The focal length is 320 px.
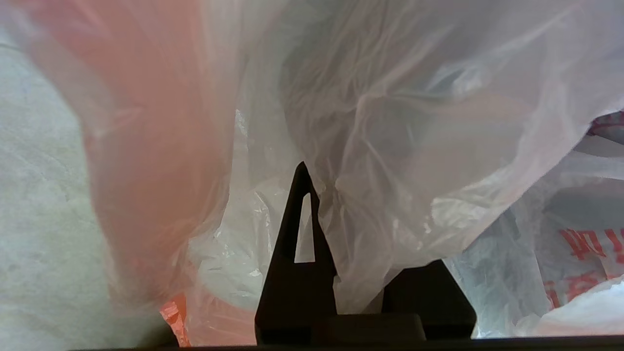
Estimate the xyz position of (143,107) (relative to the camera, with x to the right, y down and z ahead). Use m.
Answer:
(-0.148, -0.064, 0.277)

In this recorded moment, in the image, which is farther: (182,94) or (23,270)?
(23,270)

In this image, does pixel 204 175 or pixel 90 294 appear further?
pixel 90 294

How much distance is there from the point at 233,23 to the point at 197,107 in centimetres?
8.2

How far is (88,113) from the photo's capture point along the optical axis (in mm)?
290

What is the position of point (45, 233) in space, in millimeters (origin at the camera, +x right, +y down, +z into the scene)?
(-298, 59, 352)

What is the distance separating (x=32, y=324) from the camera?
0.42 m

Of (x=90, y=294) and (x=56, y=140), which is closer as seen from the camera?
(x=56, y=140)

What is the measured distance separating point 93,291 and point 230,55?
381 mm

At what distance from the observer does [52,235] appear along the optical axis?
0.36 m

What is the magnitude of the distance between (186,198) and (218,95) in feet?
0.40

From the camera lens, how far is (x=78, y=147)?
30.9 centimetres

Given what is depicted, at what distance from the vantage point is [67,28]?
0.25 meters

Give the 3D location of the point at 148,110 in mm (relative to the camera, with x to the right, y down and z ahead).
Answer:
(-144, -61, 279)

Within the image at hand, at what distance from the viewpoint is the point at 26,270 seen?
37.3 centimetres

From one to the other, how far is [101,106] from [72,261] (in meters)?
0.22

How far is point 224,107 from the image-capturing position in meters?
0.26

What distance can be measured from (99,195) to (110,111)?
0.362 ft

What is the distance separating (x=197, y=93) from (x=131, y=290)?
31.9 centimetres

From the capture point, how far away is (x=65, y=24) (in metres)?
0.25

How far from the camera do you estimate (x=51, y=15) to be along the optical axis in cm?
25.1
